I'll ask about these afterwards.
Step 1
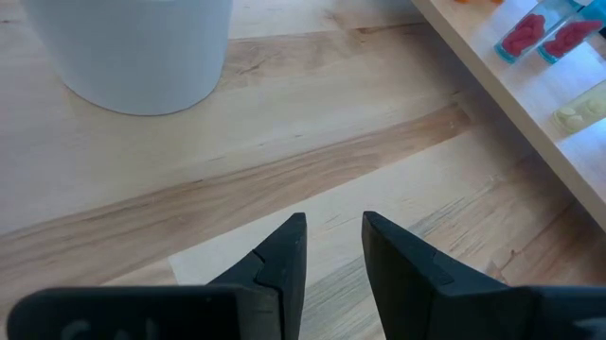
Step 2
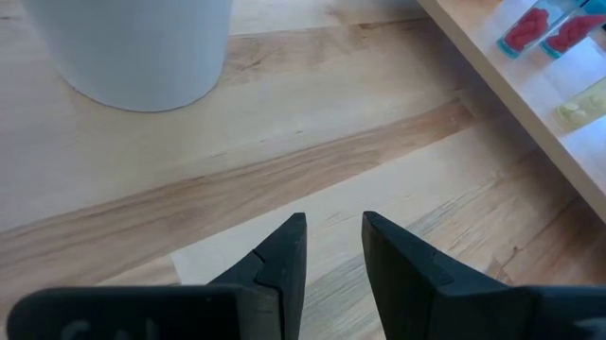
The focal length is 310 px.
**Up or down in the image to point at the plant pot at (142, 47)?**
up

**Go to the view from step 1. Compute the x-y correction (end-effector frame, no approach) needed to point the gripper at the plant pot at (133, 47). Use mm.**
left 82 mm and up 61 mm

